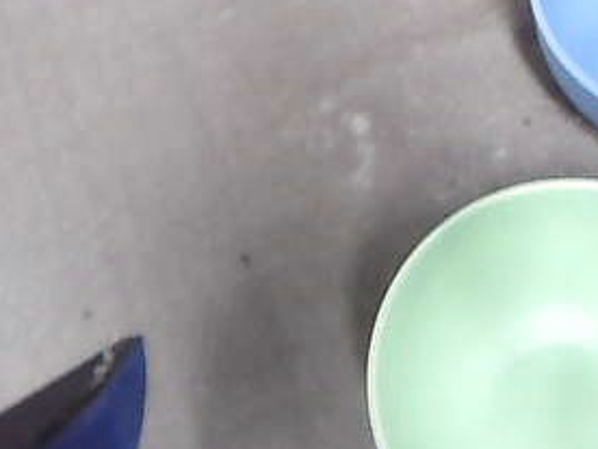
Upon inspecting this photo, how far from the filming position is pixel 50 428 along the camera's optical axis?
107 millimetres

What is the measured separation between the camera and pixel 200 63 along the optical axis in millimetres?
510

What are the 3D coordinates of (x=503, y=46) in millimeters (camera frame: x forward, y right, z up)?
(485, 103, 90)

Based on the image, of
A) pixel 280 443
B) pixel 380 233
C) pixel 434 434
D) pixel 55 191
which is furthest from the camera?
pixel 55 191

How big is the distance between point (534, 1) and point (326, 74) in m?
0.127

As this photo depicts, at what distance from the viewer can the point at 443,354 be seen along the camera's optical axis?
1.301 feet

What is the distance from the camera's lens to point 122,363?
124 millimetres

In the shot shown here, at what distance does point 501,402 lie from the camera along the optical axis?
0.399 metres

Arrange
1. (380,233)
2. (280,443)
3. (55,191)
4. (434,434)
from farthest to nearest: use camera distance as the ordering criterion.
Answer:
(55,191) → (380,233) → (280,443) → (434,434)

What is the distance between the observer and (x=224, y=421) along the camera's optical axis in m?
0.432

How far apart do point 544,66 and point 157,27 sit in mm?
204

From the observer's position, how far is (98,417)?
0.378 ft

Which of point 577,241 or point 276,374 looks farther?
point 276,374

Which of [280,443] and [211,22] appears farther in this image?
[211,22]

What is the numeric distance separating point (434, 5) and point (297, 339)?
0.189 meters

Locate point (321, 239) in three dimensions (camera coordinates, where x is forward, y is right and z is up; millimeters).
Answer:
(459, 11, -7)

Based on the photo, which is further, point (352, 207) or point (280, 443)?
point (352, 207)

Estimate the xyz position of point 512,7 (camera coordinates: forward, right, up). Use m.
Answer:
(0.494, 0.110, 0.112)

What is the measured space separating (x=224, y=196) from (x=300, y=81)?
0.072 m

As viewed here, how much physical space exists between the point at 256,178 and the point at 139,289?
75 mm

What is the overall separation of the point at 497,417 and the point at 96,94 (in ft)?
0.854

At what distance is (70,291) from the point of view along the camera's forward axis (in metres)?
0.468

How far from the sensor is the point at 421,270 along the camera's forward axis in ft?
1.223
